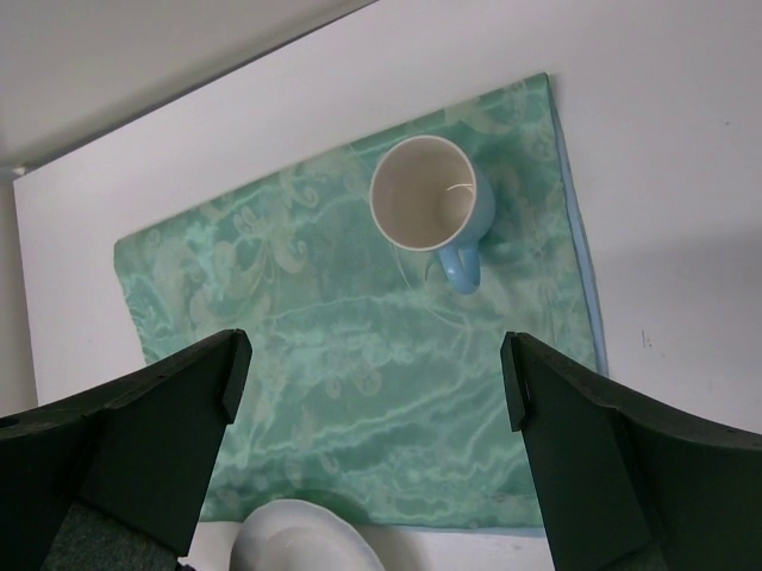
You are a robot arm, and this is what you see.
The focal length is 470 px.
What's the lateral misalignment of the mug seen at (430, 196) relative to the jaws? (Unit: mm) Use signs: + is right.
38

Ignoring left-right and up-down, how far ahead of the fingers along the gripper's pointing direction is the mug seen at (430, 196)? (Unit: mm)
243

